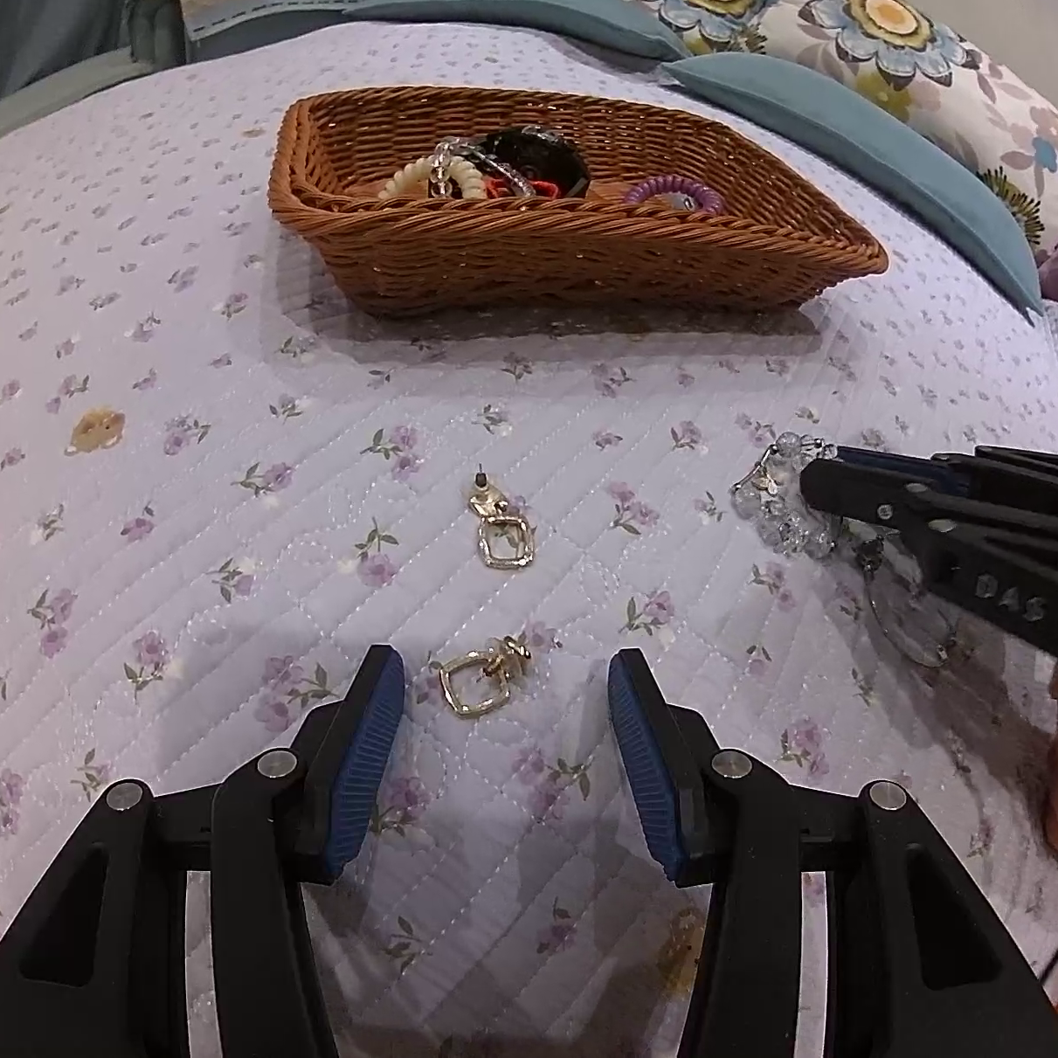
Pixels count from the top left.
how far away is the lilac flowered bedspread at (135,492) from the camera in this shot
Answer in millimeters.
130 mm.
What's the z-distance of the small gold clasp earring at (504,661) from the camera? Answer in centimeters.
12.7 cm.
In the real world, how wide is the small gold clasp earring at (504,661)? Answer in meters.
0.015 m.
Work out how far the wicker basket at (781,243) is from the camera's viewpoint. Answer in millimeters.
177 mm.
